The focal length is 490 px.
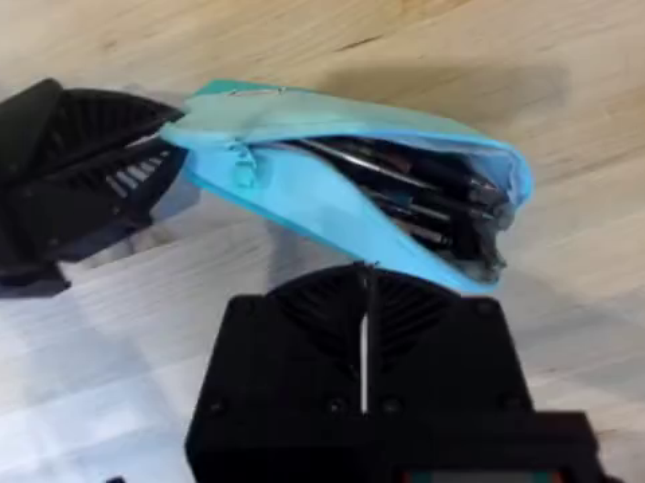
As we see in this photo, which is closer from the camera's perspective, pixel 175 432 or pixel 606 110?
pixel 606 110

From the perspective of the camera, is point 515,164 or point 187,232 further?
point 187,232

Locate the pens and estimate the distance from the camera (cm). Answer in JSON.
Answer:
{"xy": [421, 195], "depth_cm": 31.6}

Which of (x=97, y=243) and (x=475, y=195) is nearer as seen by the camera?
(x=97, y=243)

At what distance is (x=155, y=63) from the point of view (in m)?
0.354

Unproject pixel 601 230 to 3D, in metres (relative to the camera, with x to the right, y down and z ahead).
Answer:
(0.203, -0.008, 0.344)

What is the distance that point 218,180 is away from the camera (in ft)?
1.034

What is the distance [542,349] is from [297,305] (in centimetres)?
27.8

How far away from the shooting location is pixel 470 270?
0.304 meters

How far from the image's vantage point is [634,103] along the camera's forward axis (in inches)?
12.89

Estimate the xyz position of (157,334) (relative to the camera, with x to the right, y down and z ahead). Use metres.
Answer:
(-0.126, 0.072, 0.391)

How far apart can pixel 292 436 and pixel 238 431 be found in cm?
1.2

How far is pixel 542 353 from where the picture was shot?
14.32 inches

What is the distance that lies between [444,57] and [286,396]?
28.8 centimetres

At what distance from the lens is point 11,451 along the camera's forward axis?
1.386 feet

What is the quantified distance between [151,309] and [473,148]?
0.268 m

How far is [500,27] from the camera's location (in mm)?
327

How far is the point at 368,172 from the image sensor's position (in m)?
0.316
